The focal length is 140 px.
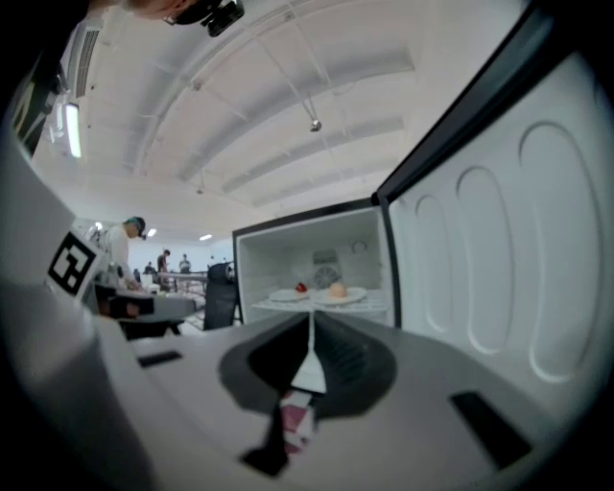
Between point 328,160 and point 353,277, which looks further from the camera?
point 328,160

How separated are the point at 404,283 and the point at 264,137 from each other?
11.105 feet

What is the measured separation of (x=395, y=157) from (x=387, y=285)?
3848 mm

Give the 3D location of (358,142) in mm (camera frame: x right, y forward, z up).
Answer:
(1016, 2627, 2147)

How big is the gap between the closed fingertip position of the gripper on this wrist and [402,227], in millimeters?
152

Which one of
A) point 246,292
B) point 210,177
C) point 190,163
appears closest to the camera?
point 246,292

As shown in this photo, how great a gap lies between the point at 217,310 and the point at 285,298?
86.3 centimetres

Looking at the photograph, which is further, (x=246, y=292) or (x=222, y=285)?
(x=222, y=285)

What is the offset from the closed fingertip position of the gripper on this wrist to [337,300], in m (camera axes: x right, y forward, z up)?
(0.073, 0.234, -0.092)

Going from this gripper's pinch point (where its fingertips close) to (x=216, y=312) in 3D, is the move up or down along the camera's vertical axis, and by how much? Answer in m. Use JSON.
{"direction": "down", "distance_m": 0.465}

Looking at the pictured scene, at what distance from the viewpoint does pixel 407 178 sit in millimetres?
138

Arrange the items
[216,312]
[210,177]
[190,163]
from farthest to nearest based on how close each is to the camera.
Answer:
[210,177] > [190,163] > [216,312]

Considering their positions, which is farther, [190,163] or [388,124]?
[190,163]

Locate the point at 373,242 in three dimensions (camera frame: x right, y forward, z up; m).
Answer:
(0.198, 0.431, 0.002)

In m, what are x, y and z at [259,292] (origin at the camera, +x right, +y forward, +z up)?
(-0.158, 0.416, -0.155)

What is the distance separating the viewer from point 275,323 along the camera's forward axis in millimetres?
81

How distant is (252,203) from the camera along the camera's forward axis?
4.600 m

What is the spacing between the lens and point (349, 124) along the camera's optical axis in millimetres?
2308

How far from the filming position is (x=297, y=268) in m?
0.533

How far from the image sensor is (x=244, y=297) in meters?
0.364

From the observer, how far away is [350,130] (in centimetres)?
247.6

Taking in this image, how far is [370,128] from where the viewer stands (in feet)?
7.711

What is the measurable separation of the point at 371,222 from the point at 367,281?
22.2 cm

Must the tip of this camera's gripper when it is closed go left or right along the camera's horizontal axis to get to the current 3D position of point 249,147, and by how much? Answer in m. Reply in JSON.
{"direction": "left", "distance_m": 1.327}

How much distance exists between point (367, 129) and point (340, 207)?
3.267m

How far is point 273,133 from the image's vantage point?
7.931 feet

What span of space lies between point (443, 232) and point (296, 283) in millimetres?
486
